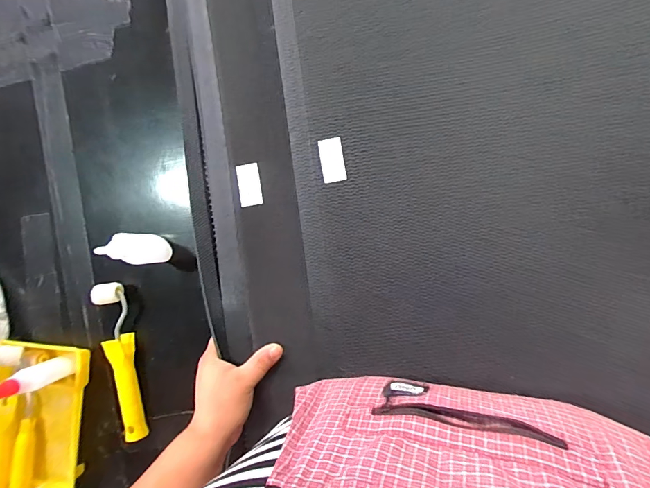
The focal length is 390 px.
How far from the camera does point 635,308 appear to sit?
417 mm

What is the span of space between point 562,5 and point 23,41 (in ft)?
2.20

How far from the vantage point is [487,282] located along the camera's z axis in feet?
1.46

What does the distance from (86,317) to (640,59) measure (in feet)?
2.35

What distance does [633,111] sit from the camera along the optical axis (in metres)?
0.41

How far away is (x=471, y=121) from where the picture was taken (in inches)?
17.65

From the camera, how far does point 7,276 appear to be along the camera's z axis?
54.7 centimetres

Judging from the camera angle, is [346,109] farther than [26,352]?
No

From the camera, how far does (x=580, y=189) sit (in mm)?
427

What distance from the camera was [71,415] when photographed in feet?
1.71

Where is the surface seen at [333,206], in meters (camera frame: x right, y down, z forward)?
(0.010, -0.043, 0.459)

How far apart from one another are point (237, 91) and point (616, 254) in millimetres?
465

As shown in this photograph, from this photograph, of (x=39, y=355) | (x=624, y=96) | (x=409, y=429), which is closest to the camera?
(x=409, y=429)

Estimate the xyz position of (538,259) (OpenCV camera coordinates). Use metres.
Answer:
(0.237, 0.017, 0.436)

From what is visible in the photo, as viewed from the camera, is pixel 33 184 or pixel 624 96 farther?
pixel 33 184

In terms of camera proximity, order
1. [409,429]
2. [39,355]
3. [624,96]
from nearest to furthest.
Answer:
[409,429] → [624,96] → [39,355]

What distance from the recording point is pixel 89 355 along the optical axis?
52.9cm

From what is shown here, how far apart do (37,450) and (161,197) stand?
37.0 cm

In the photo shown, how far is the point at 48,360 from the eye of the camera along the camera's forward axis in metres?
0.52

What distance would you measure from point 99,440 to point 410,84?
2.018ft

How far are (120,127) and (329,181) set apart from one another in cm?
29.4

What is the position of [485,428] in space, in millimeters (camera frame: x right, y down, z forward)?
(118, 135, 289)

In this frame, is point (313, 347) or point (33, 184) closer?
point (313, 347)
